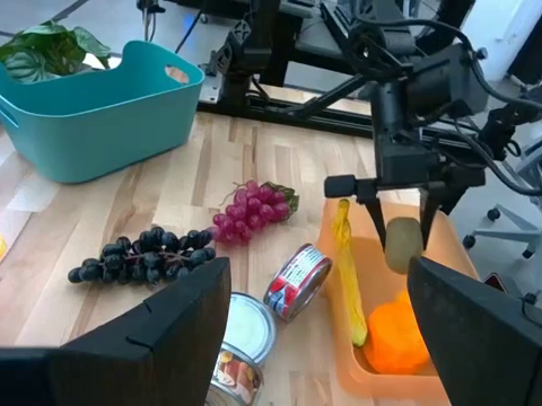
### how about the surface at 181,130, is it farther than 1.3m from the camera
No

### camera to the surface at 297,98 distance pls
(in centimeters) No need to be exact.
Around 84cm

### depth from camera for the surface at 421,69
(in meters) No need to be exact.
Around 0.41m

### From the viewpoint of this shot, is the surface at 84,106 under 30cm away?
No

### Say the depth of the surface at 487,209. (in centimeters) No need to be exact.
Around 227cm

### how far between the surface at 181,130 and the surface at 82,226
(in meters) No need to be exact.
Around 0.22m

